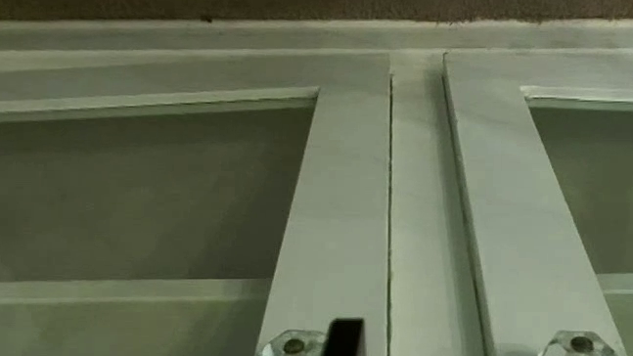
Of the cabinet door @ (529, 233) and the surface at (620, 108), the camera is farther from the surface at (620, 108).
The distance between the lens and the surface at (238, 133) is 0.635 m.
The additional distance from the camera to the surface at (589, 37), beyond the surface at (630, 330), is 0.272 m.
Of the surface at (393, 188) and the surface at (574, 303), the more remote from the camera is the surface at (393, 188).
